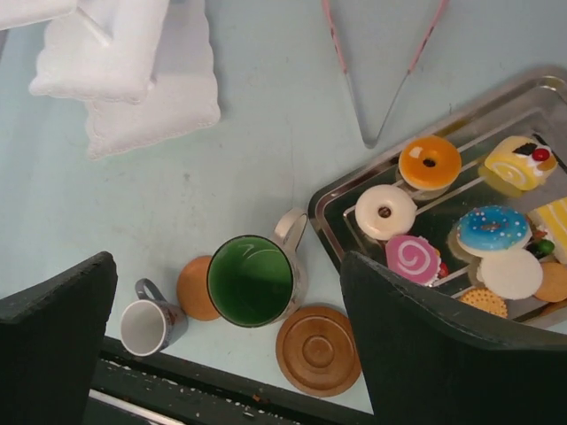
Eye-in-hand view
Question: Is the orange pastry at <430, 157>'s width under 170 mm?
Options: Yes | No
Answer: Yes

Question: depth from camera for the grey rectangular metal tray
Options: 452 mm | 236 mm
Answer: 452 mm

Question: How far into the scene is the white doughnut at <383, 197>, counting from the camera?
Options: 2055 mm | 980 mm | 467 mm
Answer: 467 mm

